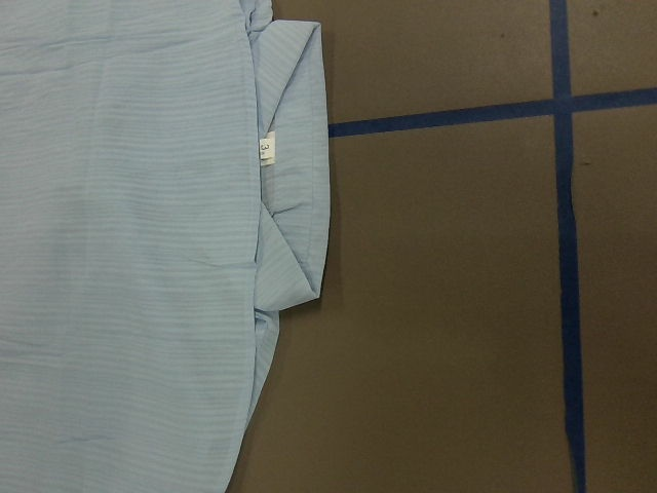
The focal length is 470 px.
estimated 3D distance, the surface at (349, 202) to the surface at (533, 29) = 6.3 inches
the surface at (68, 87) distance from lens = 16.2 inches
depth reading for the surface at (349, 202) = 12.9 inches
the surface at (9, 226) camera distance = 16.6 inches
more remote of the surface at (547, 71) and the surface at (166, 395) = the surface at (166, 395)
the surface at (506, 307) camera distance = 11.3 inches
